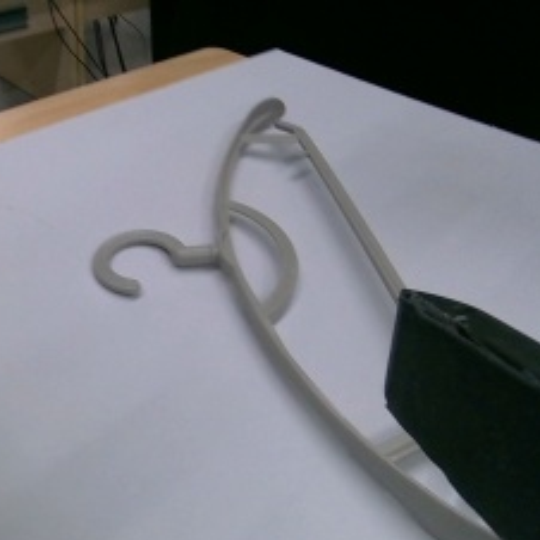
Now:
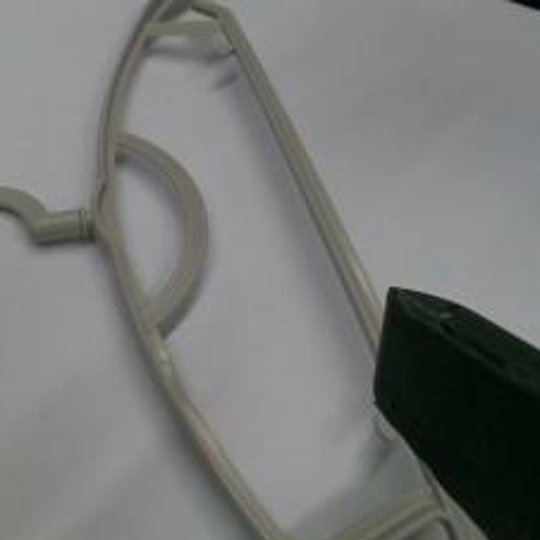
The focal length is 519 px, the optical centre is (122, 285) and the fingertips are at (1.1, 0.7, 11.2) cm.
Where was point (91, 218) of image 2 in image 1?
[218, 251]
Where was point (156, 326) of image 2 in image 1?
[268, 317]
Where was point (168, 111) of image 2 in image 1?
[260, 192]
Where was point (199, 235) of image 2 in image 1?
[293, 267]
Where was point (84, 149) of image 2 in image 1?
[204, 211]
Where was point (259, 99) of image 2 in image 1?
[328, 185]
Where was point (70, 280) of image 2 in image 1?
[203, 291]
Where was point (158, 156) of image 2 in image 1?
[259, 216]
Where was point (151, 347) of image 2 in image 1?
[266, 329]
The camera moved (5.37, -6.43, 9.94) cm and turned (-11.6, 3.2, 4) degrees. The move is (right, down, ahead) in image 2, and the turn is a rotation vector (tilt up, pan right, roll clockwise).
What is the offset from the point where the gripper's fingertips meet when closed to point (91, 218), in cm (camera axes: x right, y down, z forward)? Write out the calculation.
Match in image 1: (218, 251)
Lens distortion: small
Corrected for the turn = (218, 251) rotated by (11.6, -3.2, -4) degrees = (185, 137)
Disparity in x = 185 - 91 = 94 px
Pixels from centre = 185 - 122 = 63 px
Depth = (focal length * move right - pixels from centre * move ahead) / disparity = (519 * 5.37 - 63 * 9.94) / 94 = (2787.03 - 626.22) / 94 = 2160.81 / 94 = 23.0 cm
Right of the camera = (x - centre x) * depth / focal length = (91 - 122) * 23.0 / 519 = -1.4 cm
Down from the camera = (y - centre y) * depth / focal length = (218 - 285) * 23.0 / 519 = -3.0 cm
From the fingertips = (right, down, depth) - fingertips = (-1.4, -3.0, 23.0) - (1.1, 0.7, 11.2) = (-2.5, -3.7, 11.8) cm
Between the fingers? no
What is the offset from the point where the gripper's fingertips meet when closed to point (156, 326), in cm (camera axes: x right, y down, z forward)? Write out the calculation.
Match in image 1: (268, 317)
Lens distortion: small
Corrected for the turn = (268, 317) rotated by (11.6, -3.2, -4) degrees = (237, 202)
Disparity in y = 202 - 326 = -124 px
Pixels from centre = 202 - 285 = -83 px
Depth = (focal length * move down - pixels from centre * move ahead) / disparity = (519 * (-6.43) - (-83) * 9.94) / (-124) = (-3337.17 - (-825.02)) / (-124) = -2512.15 / (-124) = 20.3 cm
Right of the camera = (x - centre x) * depth / focal length = (156 - 122) * 20.3 / 519 = 1.3 cm
Down from the camera = (y - centre y) * depth / focal length = (326 - 285) * 20.3 / 519 = 1.6 cm
From the fingertips = (right, down, depth) - fingertips = (1.3, 1.6, 20.3) - (1.1, 0.7, 11.2) = (0.2, 0.9, 9.1) cm
Between the fingers? no
